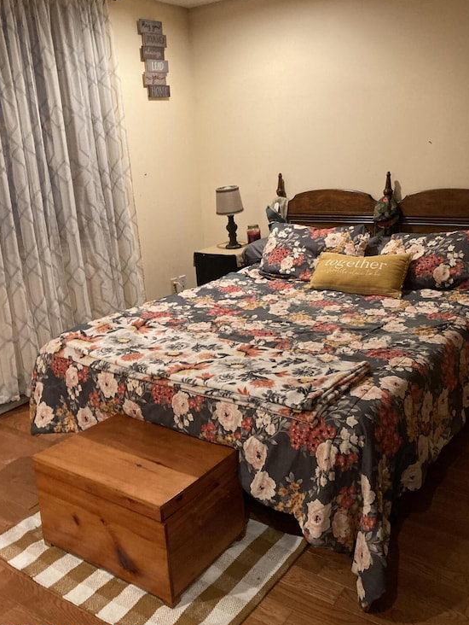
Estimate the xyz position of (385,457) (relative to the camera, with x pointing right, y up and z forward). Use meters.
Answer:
(0.49, -0.47, 1.96)

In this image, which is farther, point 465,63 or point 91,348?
point 465,63

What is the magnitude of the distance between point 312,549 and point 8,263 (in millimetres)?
2256

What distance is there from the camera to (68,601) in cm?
200

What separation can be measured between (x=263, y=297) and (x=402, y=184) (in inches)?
50.0

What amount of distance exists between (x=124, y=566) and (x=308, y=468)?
0.70m

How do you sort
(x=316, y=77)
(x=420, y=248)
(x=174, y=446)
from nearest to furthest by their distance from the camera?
(x=174, y=446)
(x=420, y=248)
(x=316, y=77)

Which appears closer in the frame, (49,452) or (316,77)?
(49,452)

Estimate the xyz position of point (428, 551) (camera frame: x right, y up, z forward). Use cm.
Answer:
(68, -84, 212)

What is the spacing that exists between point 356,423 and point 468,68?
2551 millimetres

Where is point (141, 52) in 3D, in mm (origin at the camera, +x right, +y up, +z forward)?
(-645, 1795, 4149)

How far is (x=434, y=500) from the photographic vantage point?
93.8 inches

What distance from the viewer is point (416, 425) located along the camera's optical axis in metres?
2.17

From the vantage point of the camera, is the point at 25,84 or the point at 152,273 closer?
the point at 25,84

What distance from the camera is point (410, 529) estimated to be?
223 cm

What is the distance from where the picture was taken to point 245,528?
2.26 metres

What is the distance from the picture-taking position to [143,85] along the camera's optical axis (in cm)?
420

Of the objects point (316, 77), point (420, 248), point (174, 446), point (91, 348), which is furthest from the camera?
point (316, 77)

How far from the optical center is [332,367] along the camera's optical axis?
224 cm

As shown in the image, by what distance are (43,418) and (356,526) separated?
4.97 feet

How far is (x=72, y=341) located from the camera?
2692 millimetres

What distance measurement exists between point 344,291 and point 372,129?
1.24m

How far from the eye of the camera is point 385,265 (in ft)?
10.6
